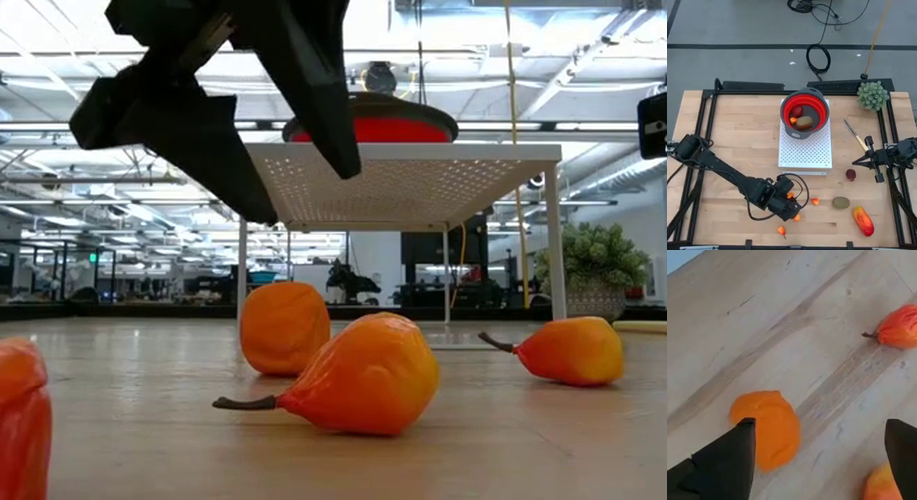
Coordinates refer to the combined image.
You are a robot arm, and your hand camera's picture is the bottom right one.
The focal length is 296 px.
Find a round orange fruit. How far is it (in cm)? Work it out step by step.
Pixel: (765, 430)
Opposite edges: (747, 393), (789, 460)
Span in the image = √((789 - 747)² + (460 - 393)²) = 79 px
Actual span ≈ 4.0 cm
Depth = focal length · actual span / span in the image = 296 · 4.0 / 79 = 15.0 cm
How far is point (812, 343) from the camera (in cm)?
18.6
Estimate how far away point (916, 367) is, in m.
0.205
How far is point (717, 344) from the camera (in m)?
0.171
